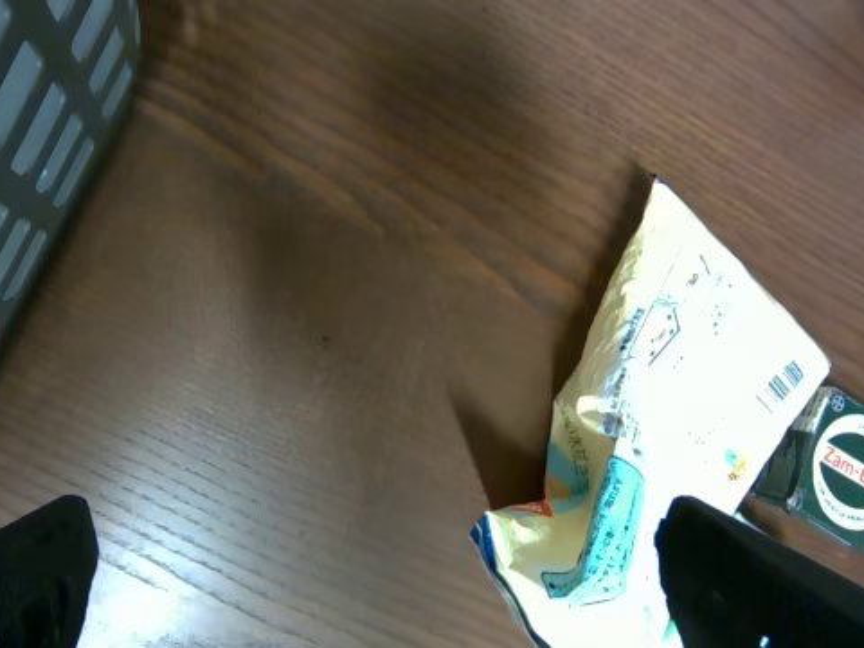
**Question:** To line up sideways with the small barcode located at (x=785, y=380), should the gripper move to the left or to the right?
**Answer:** right

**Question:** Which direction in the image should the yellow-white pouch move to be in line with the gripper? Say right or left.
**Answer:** left

